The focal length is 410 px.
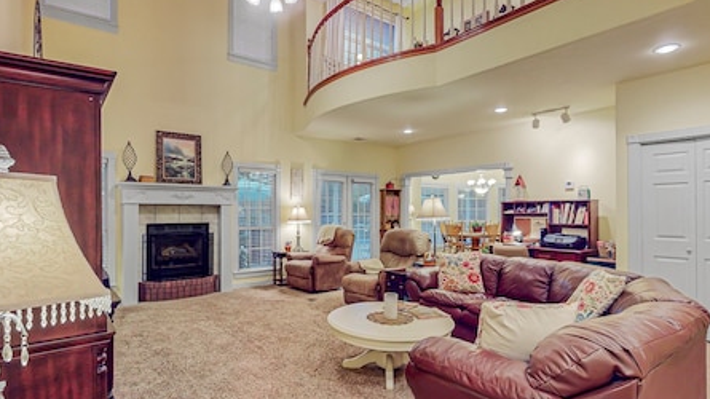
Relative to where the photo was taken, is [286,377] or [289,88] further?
[289,88]

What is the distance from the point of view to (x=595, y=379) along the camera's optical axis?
4.69 feet

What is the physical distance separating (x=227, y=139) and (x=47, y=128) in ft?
17.3

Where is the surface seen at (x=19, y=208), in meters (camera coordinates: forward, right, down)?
(0.87, -0.74, 0.02)

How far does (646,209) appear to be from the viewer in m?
4.53

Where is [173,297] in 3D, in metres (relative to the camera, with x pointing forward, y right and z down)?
(5.84, -2.68, 1.45)

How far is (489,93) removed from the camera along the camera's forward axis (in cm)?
499

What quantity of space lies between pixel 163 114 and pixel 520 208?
5789mm

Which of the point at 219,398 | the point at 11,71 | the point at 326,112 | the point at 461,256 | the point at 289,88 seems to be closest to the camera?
the point at 11,71

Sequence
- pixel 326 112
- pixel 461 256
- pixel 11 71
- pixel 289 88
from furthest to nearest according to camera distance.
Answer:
pixel 289 88 > pixel 326 112 > pixel 461 256 > pixel 11 71

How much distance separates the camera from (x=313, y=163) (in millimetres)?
7752

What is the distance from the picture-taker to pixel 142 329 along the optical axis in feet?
14.2

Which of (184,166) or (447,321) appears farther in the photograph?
(184,166)

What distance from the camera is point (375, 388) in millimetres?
2958

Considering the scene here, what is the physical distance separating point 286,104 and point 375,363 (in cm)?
532

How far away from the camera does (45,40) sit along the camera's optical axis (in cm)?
526

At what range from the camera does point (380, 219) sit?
29.0 ft

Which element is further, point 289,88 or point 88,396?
point 289,88

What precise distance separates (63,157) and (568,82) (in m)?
4.76

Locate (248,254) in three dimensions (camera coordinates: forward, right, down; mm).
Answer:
(7035, -1888, 972)

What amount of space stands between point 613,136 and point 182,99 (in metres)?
6.32

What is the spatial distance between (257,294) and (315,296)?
0.91 m

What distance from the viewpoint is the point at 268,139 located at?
23.6 ft
